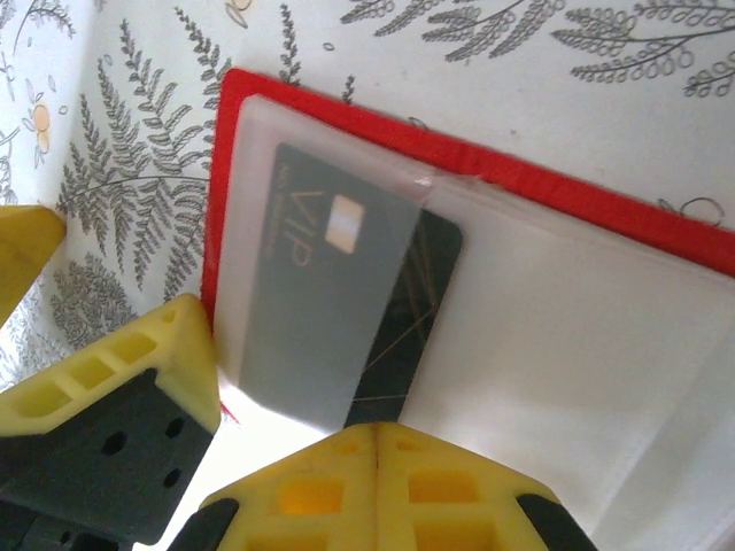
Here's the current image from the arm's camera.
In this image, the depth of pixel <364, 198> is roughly 0.10 m.
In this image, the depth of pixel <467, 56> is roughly 0.09 m.
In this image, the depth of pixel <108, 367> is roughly 0.11 m.
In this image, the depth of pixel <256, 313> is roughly 0.13 m.
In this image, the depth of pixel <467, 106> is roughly 0.09 m.
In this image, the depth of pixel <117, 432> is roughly 0.10 m.
